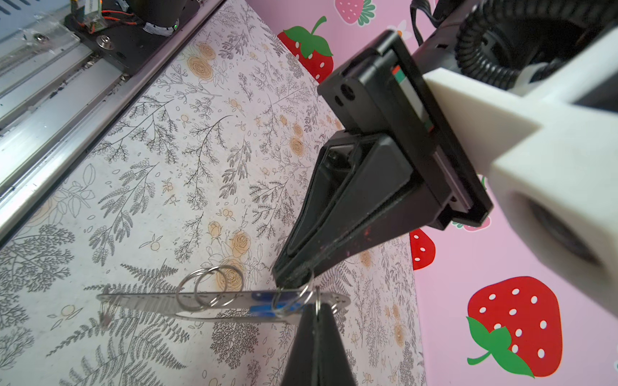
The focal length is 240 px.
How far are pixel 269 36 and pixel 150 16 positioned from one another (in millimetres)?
289

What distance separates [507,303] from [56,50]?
84.7 cm

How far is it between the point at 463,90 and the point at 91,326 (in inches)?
11.72

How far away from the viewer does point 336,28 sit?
0.59 m

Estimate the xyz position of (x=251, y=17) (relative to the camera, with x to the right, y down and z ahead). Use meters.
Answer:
(-0.124, -0.358, 0.514)

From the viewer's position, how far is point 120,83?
285mm

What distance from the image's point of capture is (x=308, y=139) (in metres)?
0.52

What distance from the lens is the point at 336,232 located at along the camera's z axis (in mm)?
109

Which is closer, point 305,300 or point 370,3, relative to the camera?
point 305,300

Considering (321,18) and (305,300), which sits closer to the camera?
(305,300)

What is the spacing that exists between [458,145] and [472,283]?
64.9cm

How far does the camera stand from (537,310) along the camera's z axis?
502 millimetres

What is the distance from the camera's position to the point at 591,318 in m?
0.45

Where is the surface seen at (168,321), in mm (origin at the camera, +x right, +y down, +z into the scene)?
(-137, 117, 249)

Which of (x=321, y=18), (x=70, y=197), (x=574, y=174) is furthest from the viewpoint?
(x=321, y=18)

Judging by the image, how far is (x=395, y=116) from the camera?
95 mm

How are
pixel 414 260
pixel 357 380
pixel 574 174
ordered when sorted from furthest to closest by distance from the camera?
pixel 414 260, pixel 357 380, pixel 574 174

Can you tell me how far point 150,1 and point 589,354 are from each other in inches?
34.05

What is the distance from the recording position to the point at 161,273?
0.842 ft

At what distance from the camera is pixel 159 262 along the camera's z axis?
0.845 ft

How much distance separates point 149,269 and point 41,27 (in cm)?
24.8

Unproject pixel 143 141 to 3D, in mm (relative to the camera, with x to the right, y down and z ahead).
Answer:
(-189, -56, 283)
